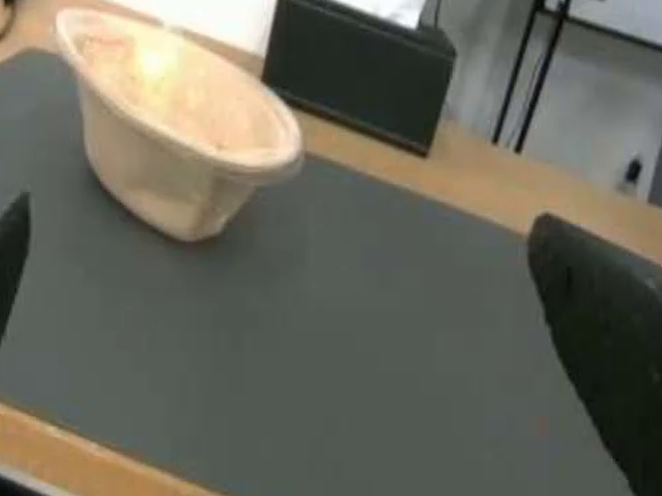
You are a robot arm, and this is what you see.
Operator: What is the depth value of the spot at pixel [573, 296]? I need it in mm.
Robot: Around 122 millimeters.
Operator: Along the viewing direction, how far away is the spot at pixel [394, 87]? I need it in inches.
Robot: 28.2 inches, roughly.
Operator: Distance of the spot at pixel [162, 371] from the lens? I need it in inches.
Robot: Looks like 12.4 inches.
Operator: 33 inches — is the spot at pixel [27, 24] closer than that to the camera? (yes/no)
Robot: Yes.
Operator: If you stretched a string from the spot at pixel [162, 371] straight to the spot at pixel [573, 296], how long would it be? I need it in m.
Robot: They're about 0.235 meters apart.
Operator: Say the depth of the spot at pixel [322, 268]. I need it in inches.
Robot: Roughly 17.8 inches from the viewpoint.
